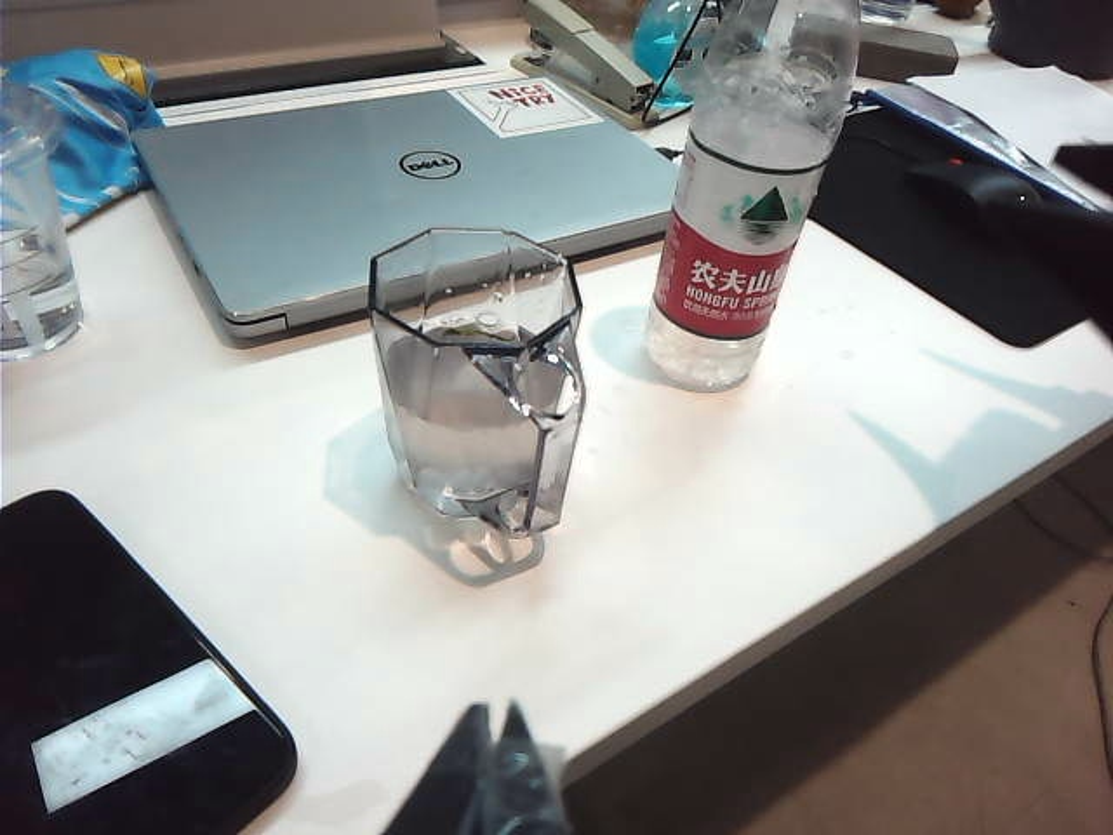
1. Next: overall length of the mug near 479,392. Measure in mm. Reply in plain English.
It comes to about 132 mm.
